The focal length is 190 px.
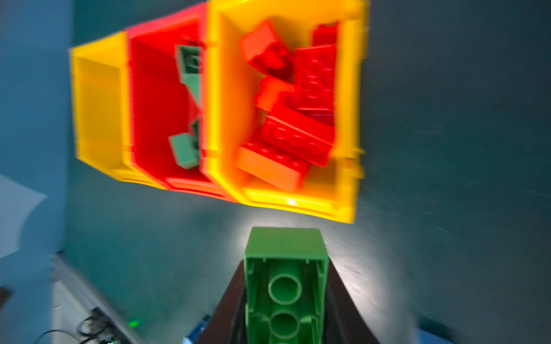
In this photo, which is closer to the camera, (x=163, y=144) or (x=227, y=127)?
(x=227, y=127)

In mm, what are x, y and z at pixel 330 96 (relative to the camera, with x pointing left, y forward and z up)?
(-45, 160, 50)

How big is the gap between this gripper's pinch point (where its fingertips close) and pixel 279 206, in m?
0.100

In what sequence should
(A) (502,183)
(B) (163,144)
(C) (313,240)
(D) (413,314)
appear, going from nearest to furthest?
(C) (313,240), (A) (502,183), (D) (413,314), (B) (163,144)

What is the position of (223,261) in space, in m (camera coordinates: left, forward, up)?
(0.075, 0.278, -0.135)

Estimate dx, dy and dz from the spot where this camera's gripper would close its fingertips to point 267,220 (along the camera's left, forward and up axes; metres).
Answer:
(0.010, 0.150, -0.020)

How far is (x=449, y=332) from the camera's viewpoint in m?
0.176

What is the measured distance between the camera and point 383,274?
195 millimetres

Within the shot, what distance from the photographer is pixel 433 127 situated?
0.170 metres

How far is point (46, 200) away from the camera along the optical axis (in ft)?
1.503

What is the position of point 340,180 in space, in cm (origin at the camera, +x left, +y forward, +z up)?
(-4.5, 13.5, -1.3)

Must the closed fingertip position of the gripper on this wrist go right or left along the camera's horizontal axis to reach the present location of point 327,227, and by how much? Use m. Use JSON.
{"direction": "right", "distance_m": 0.058}

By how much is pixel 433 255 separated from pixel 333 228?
0.089m

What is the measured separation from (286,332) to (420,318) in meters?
0.191

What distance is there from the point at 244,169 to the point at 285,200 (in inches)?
2.02

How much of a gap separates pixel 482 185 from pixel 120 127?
1.445ft

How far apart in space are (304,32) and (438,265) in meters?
0.235

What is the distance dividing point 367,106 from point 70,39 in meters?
0.613

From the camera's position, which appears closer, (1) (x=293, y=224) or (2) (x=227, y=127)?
(2) (x=227, y=127)

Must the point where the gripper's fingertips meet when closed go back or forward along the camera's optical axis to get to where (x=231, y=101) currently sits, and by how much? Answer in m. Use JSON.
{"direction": "forward", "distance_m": 0.082}

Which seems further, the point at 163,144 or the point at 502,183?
the point at 163,144

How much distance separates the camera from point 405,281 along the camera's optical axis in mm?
188

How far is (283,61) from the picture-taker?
0.187 meters

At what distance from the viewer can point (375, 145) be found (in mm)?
189

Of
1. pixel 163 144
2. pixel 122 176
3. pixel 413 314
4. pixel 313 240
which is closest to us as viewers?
pixel 313 240

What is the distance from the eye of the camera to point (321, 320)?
6.0 cm

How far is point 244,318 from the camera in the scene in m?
0.061
